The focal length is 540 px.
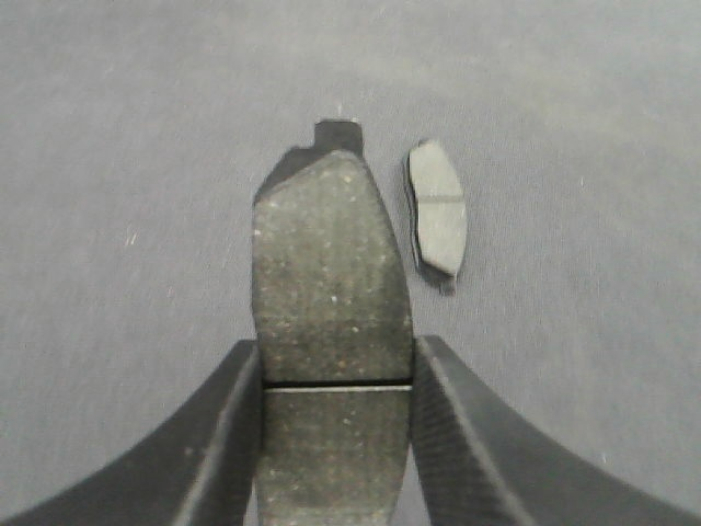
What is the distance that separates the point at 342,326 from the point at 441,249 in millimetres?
228

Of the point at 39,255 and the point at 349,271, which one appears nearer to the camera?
the point at 349,271

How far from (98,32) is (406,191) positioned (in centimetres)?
26.4

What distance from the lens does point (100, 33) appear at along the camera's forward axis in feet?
1.352

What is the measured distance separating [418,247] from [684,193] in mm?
212

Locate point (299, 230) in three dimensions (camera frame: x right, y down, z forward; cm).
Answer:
(-0.8, -0.2, 11.6)

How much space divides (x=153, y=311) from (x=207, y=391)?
22.9cm

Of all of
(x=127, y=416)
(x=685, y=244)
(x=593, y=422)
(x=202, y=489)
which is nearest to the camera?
(x=202, y=489)

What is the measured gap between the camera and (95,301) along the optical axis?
1.015 ft

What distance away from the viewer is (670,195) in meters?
0.392

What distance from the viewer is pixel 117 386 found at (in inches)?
11.40

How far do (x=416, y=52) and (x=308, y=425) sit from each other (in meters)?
0.381

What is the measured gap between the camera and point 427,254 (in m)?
0.333

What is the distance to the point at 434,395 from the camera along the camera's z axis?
0.103m

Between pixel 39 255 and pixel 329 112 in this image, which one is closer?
pixel 39 255

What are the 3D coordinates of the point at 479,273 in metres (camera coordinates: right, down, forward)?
(0.091, 0.022, 0.345)

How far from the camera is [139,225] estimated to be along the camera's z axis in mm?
336

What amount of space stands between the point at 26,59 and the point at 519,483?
43.8 centimetres

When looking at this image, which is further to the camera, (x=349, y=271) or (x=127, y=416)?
(x=127, y=416)

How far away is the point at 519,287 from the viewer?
1.125 ft

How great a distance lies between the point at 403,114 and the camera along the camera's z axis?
1.326ft

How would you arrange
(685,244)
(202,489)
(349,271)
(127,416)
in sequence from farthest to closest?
(685,244)
(127,416)
(349,271)
(202,489)

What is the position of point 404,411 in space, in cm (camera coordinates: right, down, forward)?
(1.5, 3.8, 11.9)
